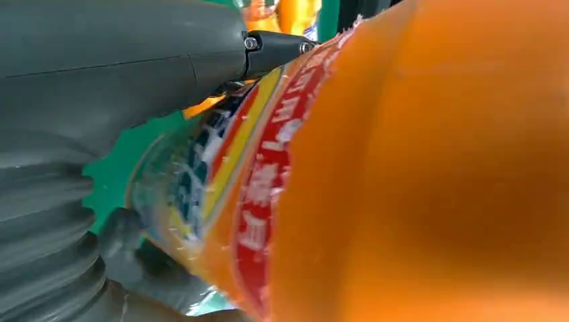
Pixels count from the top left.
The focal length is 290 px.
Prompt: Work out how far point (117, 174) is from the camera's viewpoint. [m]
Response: About 0.307 metres

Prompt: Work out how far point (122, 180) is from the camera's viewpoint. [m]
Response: About 0.314 metres

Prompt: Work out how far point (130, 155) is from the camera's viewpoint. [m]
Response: About 0.315 metres

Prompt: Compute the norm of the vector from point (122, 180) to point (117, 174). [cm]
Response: About 1.0 centimetres

